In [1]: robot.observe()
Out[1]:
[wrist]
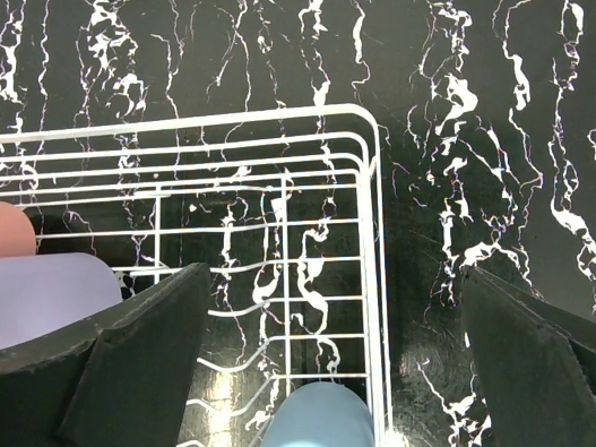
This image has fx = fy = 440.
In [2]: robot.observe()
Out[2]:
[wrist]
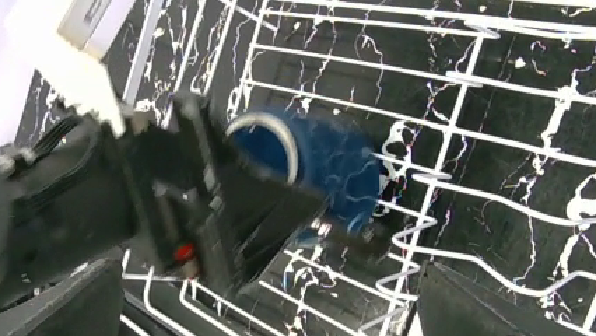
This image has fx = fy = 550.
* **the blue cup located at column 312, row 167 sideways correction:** right by 2.5 cm
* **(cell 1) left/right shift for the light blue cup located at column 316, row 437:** left by 1.0 cm
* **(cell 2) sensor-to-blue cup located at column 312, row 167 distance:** 31.8 cm
